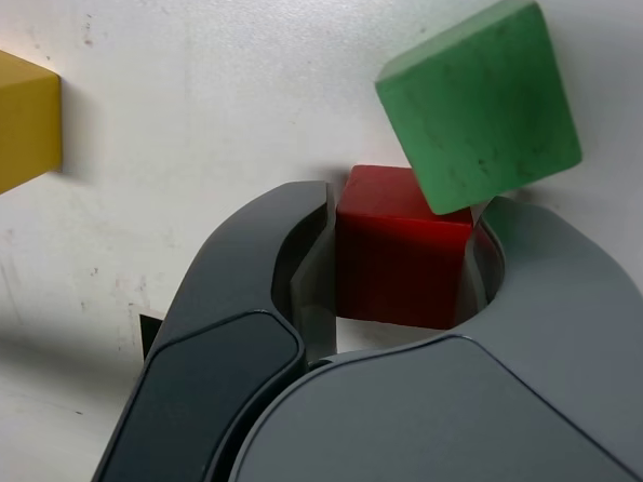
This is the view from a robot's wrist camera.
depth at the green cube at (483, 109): 9 centimetres
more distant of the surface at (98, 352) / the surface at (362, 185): the surface at (98, 352)
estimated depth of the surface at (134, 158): 17 centimetres
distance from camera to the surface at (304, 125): 15 centimetres
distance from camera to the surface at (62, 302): 23 centimetres
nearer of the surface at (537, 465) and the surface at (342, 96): the surface at (537, 465)
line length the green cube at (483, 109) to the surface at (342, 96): 6 centimetres
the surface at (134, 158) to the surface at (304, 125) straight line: 7 centimetres
